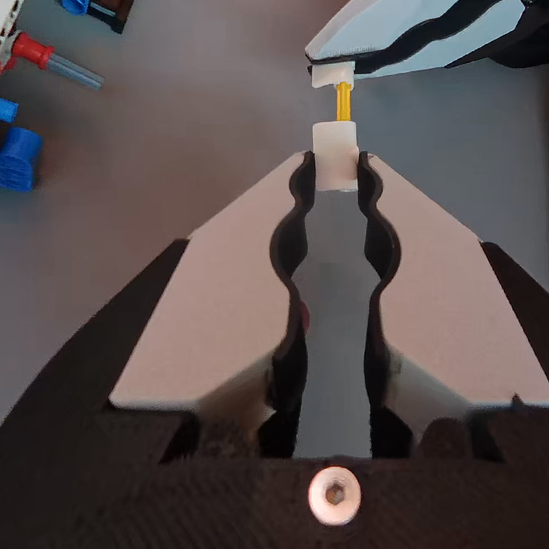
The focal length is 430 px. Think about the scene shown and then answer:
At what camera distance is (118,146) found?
145 millimetres

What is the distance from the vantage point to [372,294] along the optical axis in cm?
17.8

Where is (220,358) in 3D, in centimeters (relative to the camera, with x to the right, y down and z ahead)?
(-0.8, 1.2, 7.5)

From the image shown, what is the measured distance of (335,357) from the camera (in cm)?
16.7

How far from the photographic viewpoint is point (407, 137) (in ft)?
0.676

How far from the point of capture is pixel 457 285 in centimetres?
8.2

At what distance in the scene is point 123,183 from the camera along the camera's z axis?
0.472ft

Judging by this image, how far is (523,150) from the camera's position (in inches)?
9.94

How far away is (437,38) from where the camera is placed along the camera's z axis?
0.498 feet

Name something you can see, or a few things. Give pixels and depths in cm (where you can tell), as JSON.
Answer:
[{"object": "white connector", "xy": [334, 149], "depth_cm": 14.4}, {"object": "grey counter", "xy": [156, 241]}, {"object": "short yellow axle", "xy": [344, 102], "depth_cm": 14.5}]
